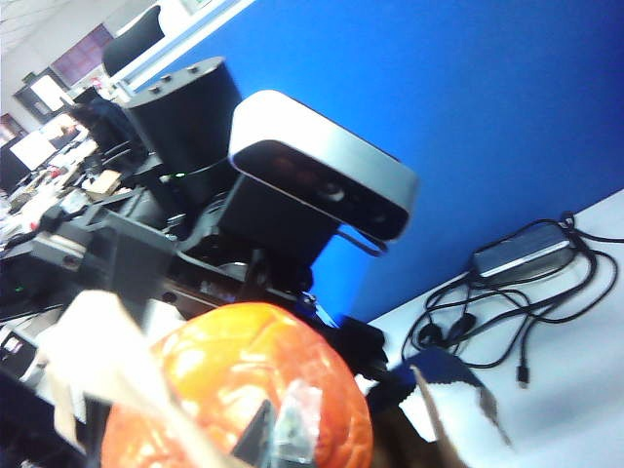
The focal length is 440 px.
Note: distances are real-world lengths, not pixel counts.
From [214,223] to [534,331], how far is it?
1.451 feet

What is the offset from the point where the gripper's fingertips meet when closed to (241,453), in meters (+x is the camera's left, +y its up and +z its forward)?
(0.005, -0.002, -0.016)

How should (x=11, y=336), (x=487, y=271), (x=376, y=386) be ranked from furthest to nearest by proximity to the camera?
(x=11, y=336), (x=487, y=271), (x=376, y=386)

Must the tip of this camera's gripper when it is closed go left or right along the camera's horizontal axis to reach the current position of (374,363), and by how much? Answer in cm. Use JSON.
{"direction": "right", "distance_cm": 3.4}

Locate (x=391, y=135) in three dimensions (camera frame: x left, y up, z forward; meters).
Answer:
(-0.084, 0.112, 0.507)

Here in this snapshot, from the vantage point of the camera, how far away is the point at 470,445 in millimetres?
460

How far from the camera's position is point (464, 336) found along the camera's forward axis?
1.801ft

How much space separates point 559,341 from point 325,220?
40.9 cm

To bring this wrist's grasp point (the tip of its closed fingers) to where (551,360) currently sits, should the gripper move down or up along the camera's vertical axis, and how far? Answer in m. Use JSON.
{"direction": "down", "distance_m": 0.099}

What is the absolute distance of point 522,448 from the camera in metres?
0.43

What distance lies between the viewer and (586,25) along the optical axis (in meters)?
0.47

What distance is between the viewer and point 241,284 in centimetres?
20.3

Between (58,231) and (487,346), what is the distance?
0.49 m

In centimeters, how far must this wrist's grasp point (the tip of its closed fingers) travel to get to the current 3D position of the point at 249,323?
3.6

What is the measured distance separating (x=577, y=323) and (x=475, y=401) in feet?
0.46

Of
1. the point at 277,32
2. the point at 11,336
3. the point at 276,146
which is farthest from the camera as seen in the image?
the point at 11,336

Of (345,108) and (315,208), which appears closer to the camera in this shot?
(315,208)

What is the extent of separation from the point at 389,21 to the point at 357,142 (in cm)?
33.9

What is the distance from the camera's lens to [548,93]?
50.5 centimetres

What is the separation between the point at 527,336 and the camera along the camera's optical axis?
1.671ft

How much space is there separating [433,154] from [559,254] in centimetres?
19.8

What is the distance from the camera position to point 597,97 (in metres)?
0.52

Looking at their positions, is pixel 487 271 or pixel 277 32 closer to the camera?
pixel 277 32

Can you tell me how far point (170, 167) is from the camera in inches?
9.55

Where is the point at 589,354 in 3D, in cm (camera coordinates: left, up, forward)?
(-28.0, -12.5, 45.8)

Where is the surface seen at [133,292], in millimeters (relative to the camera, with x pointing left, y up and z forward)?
(68, -22, 164)
